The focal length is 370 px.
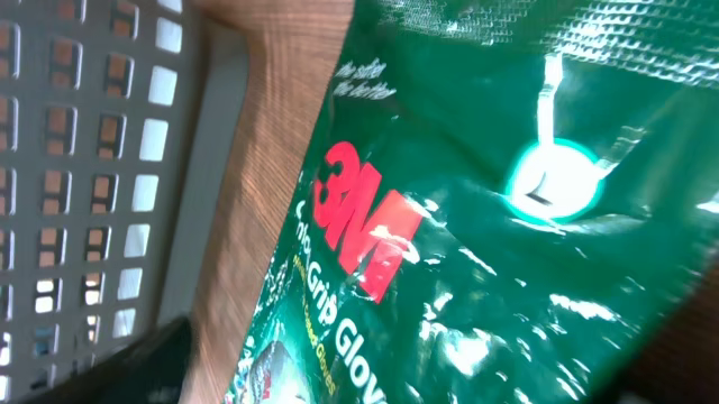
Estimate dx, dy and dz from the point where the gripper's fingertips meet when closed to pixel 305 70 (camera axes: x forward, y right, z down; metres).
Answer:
(0.100, -0.027, -0.105)

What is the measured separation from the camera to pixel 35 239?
20.6cm

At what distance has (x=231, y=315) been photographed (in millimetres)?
245

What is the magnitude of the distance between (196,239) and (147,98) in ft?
0.359

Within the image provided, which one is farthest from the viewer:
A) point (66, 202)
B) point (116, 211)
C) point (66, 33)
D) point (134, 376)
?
point (116, 211)

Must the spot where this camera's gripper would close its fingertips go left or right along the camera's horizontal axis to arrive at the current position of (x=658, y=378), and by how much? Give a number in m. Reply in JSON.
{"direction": "right", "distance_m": 0.066}

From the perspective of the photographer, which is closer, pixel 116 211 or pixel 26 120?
pixel 26 120

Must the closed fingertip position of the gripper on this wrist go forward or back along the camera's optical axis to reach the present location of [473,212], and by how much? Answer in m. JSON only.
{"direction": "back", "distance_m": 0.022}

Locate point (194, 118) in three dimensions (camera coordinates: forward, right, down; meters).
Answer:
(0.233, -0.103, -0.053)

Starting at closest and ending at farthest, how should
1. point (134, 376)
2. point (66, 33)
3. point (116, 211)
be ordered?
point (134, 376) < point (66, 33) < point (116, 211)

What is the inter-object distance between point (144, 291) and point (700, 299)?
0.300 metres

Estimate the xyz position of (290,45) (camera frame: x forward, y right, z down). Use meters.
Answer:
(0.208, -0.038, -0.089)

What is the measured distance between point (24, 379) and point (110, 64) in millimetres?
217

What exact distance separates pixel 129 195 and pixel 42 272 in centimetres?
6.5

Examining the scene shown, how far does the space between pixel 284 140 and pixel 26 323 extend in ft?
0.649

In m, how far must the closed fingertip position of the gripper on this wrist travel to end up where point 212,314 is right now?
0.211

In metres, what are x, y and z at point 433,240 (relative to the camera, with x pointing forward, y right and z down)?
(0.080, 0.017, 0.009)

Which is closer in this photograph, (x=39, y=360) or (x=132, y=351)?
(x=132, y=351)

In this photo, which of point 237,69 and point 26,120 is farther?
point 237,69

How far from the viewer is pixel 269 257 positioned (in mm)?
210

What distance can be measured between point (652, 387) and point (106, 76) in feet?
0.826

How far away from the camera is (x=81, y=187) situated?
0.686 ft

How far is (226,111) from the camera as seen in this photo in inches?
9.71

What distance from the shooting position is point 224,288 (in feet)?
0.842

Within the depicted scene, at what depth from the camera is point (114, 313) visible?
0.847 feet

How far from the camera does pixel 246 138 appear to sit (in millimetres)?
244

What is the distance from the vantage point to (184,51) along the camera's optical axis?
8.35 inches
